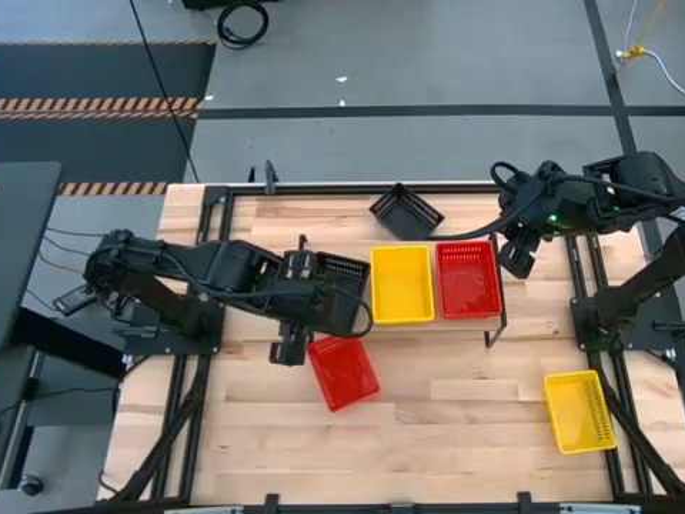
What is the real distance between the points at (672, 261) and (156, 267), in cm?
76.4
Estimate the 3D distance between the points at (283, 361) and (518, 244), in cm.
38.6
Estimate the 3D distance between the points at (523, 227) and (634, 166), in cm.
17.6
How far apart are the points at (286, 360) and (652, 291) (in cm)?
65.1
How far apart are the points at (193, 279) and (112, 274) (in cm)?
17.4
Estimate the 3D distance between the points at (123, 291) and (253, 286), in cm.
24.1
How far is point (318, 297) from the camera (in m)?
0.589
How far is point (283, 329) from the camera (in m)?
0.714
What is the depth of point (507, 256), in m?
0.634
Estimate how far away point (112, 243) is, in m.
0.608
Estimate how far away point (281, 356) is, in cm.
68.7
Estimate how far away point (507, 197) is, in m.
0.612
